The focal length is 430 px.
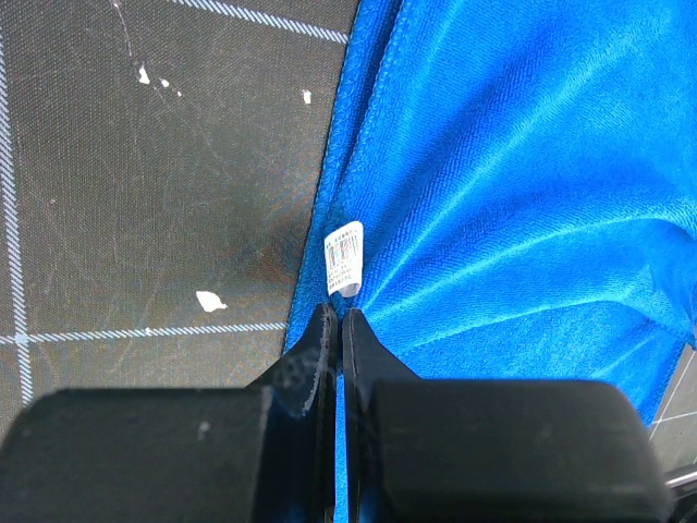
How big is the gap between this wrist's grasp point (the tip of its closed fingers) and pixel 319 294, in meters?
0.025

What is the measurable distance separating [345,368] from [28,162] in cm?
10.9

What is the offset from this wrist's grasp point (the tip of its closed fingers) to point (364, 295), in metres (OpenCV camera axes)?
(0.009, -0.006, 0.014)

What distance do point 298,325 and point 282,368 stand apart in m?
0.087

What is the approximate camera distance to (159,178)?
137 millimetres

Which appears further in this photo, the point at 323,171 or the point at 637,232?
the point at 637,232

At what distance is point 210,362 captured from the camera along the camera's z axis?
0.168 meters

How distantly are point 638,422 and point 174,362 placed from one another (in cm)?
15.9

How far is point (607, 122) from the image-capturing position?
0.193 m

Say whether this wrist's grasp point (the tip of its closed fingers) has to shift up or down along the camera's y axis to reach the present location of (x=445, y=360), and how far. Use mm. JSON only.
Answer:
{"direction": "down", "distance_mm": 31}

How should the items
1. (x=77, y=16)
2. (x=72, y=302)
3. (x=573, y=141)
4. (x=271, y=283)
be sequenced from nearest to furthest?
(x=77, y=16), (x=72, y=302), (x=271, y=283), (x=573, y=141)

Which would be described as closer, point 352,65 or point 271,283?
point 352,65

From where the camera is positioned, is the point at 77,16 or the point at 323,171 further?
the point at 323,171

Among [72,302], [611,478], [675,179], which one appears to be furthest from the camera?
[675,179]

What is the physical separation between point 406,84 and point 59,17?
10.5 cm

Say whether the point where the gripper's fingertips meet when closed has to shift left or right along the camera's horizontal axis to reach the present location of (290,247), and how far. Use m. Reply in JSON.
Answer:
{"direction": "left", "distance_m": 0.019}

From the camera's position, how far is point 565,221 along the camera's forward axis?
0.613 feet

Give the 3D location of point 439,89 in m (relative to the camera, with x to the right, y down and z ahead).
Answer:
(0.034, -0.065, 0.159)

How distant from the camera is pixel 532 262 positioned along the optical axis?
0.668 ft

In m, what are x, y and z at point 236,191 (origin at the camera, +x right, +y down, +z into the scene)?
(-0.039, -0.025, 0.148)

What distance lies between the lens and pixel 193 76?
130 mm

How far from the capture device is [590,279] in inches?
8.58

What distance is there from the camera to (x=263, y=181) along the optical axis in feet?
0.493

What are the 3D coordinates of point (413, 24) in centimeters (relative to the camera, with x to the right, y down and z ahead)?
(2.2, -8.1, 14.3)

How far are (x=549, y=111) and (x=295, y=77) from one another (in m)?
0.106

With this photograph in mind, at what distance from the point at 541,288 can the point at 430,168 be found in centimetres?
9.0

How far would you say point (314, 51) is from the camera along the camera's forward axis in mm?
141
